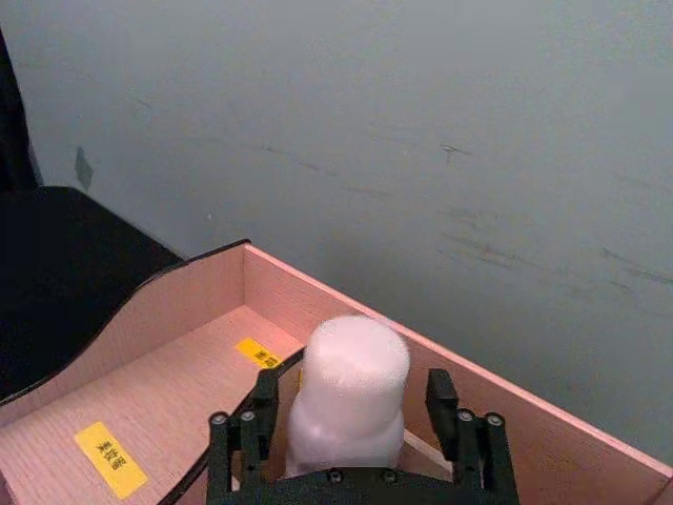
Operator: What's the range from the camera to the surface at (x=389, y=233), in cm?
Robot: ~32.9 cm
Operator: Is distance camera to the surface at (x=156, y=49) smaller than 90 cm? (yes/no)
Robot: Yes
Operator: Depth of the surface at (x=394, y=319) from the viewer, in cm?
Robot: ~35.6 cm
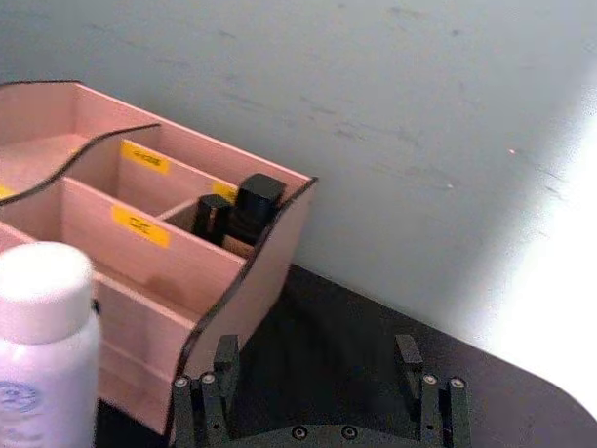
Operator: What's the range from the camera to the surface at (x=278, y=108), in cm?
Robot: ~42.1 cm
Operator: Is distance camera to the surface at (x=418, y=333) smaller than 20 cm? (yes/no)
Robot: No
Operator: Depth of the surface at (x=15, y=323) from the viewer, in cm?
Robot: ~14.0 cm
